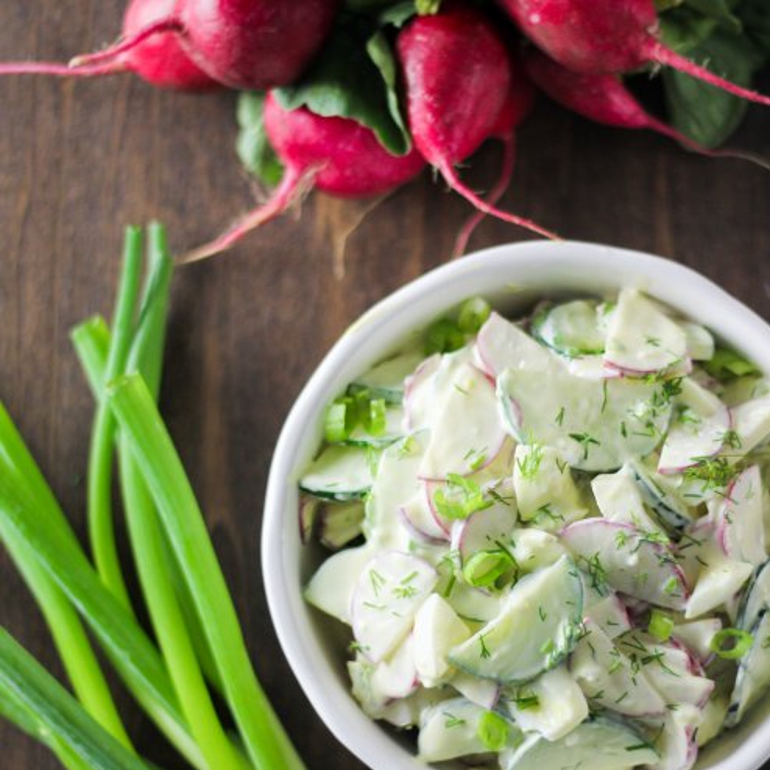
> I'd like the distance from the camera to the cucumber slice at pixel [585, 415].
Close to 43.5 cm.
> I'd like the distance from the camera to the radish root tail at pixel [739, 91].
Close to 47.0 cm.
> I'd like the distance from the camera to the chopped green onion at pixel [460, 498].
Close to 42.9 cm.
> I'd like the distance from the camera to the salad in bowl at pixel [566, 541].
Close to 42.6 cm.
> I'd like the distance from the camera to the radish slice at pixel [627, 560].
Close to 42.4 cm.
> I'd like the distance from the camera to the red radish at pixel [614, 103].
Close to 49.1 cm.
